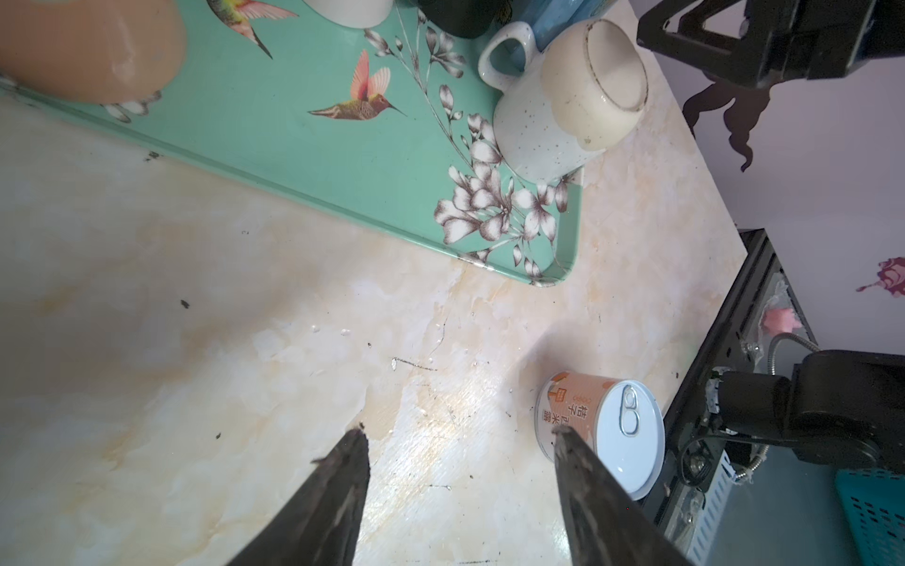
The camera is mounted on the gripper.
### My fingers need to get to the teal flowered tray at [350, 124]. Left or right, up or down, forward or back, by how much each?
That's 7.4 cm to the left, 7.3 cm up and 18.4 cm forward.

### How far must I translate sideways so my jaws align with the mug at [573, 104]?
Something like 8.3 cm to the right.

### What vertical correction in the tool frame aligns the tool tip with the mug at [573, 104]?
Estimate: 8.5 cm up.

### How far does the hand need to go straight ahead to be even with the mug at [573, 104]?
Roughly 18.1 cm.

